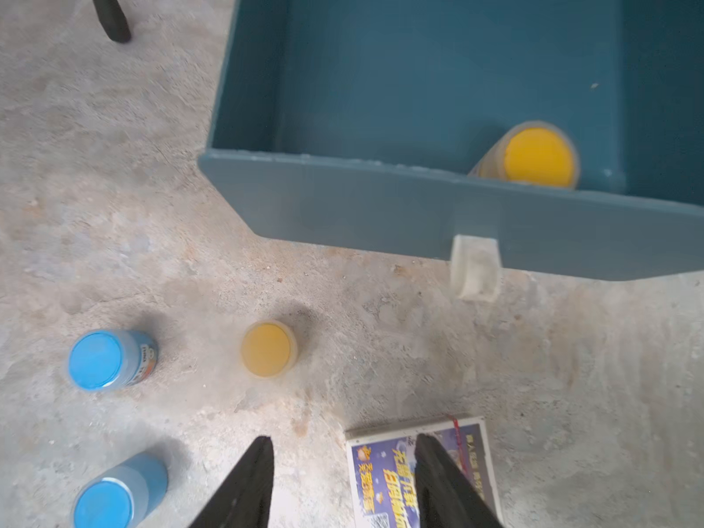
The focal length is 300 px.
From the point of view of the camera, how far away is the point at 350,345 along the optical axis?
8.08 inches

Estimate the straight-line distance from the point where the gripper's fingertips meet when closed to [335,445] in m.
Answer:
0.112

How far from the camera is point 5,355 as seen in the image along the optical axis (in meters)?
0.188

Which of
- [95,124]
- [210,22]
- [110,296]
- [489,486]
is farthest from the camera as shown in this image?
[210,22]

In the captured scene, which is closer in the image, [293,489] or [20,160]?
[293,489]

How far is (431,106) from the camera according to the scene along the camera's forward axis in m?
0.208

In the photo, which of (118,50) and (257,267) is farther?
(118,50)

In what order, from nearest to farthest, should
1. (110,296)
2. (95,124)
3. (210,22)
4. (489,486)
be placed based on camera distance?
1. (489,486)
2. (110,296)
3. (95,124)
4. (210,22)

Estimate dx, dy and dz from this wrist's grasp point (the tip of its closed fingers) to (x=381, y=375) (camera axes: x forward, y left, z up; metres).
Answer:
(0.109, -0.022, -0.018)

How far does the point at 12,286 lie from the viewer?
19.8 centimetres

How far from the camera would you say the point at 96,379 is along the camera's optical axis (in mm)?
160

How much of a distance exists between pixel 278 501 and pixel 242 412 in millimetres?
56

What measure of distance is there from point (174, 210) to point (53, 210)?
0.086m

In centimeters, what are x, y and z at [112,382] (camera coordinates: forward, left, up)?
(16.0, 13.5, -6.2)

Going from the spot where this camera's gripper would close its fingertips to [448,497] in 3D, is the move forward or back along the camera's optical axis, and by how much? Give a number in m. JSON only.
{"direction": "back", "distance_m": 0.027}

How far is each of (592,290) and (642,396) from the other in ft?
0.247

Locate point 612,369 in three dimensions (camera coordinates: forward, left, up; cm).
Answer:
(21.5, -18.7, -7.1)

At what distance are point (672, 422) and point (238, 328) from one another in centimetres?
31.1

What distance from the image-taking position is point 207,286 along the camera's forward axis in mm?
208

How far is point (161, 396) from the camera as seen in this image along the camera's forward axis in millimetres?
190

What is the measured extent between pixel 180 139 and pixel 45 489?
23.5 cm

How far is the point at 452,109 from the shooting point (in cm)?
20.9

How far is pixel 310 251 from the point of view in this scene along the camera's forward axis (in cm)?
21.8

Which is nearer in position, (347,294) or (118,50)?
(347,294)

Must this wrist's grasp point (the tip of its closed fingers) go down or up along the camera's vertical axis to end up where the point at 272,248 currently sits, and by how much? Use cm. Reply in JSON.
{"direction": "up", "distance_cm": 6.5}

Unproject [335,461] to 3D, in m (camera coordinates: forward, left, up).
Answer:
(0.187, 0.011, -0.120)

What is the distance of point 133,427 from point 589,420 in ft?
1.013
